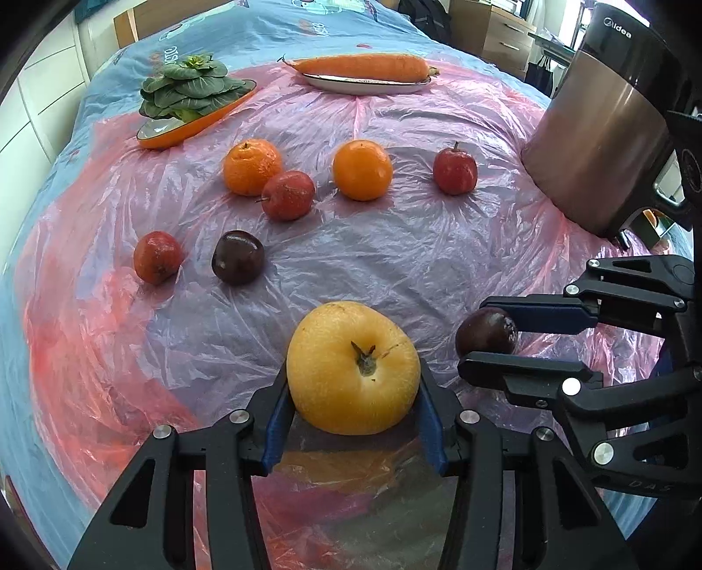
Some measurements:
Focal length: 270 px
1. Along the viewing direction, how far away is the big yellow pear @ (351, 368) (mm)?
approx. 87 mm
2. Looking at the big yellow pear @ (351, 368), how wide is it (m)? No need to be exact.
approx. 0.05 m
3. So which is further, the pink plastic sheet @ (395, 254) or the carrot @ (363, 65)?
the carrot
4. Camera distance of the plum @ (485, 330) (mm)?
approx. 103 mm
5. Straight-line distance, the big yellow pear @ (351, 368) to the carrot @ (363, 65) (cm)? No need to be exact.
approx. 37 cm
